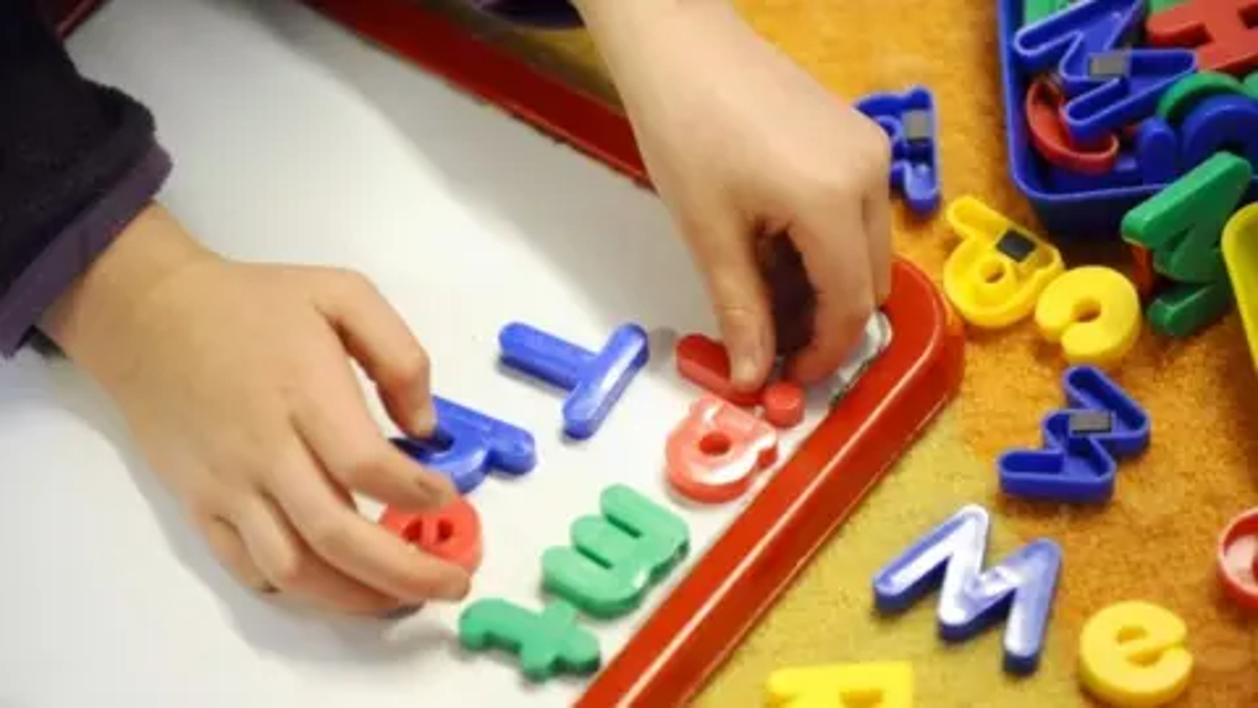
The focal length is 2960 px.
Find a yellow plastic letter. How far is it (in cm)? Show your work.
Position in the image: (994, 266)
Edges: (965, 197), (1018, 321)
Size in pixels = √((1018 - 965)² + (321 - 197)²) = 135 px
Real size ≈ 3.3 cm
Depth = focal length · real size / size in pixels = 2960 · 3.3 / 135 = 72.4 cm
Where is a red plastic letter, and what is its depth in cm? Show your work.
Position in the image: (719, 452)
Edges: (669, 478), (771, 426)
Size in pixels = √((771 - 669)² + (478 - 426)²) = 114 px
Real size ≈ 2.7 cm
Depth = focal length · real size / size in pixels = 2960 · 2.7 / 114 = 70.1 cm
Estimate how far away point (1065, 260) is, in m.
0.733
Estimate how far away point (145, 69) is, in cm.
80.9
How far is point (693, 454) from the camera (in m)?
0.692
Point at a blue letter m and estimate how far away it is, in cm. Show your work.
Position in the image: (976, 586)
Edges: (897, 559), (1049, 612)
Size in pixels = √((1049 - 897)² + (612 - 559)²) = 161 px
Real size ≈ 3.6 cm
Depth = focal length · real size / size in pixels = 2960 · 3.6 / 161 = 66.2 cm
